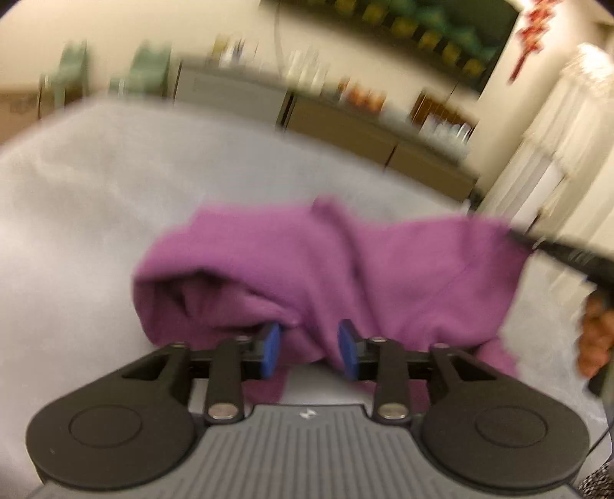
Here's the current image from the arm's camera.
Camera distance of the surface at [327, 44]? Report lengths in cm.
129.9 cm
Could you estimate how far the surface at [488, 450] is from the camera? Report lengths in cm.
4.5 cm
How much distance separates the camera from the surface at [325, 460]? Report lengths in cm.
4.9 cm
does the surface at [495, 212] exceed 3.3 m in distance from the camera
nope
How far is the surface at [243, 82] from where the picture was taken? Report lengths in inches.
47.0 in
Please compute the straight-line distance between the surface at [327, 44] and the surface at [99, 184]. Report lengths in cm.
159.4 cm
